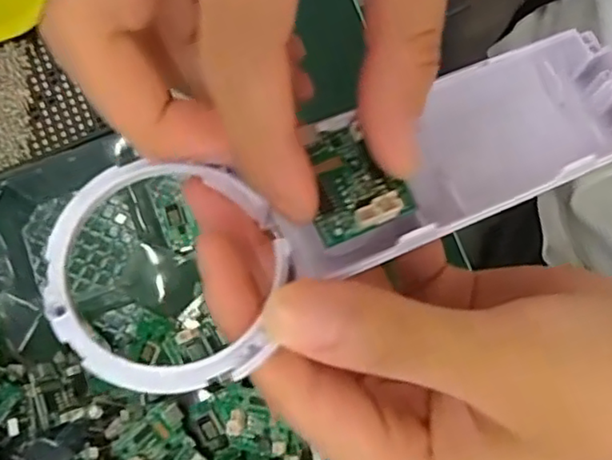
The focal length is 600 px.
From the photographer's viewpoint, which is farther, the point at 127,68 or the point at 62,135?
the point at 62,135

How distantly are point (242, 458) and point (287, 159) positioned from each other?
0.684 feet

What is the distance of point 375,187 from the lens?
0.523 feet

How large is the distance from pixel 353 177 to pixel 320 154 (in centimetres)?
1.1

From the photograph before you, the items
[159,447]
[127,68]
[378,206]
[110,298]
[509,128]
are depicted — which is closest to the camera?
[127,68]

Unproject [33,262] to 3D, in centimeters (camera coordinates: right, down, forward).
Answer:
(-16.3, 1.9, 35.7)

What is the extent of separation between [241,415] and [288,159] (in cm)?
18.9

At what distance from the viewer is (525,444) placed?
14.9 centimetres

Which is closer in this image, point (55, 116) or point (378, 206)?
point (378, 206)

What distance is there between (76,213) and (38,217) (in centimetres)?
23.8

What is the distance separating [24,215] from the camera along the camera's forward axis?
0.364 meters

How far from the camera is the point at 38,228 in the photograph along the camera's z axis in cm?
36.1

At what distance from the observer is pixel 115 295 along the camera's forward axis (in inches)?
13.73

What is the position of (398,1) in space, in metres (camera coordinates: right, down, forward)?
(0.022, -0.055, 0.146)

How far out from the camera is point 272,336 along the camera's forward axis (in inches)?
5.50

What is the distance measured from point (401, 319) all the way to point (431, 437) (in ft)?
0.130

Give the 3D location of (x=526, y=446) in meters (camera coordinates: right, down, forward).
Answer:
(0.054, 0.053, 0.149)

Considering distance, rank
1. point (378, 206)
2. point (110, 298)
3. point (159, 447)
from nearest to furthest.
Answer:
point (378, 206)
point (159, 447)
point (110, 298)

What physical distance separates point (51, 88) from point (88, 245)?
0.102m

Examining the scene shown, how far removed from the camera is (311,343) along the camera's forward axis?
0.139m

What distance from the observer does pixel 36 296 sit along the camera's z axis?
352 millimetres

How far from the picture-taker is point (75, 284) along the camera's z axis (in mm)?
352
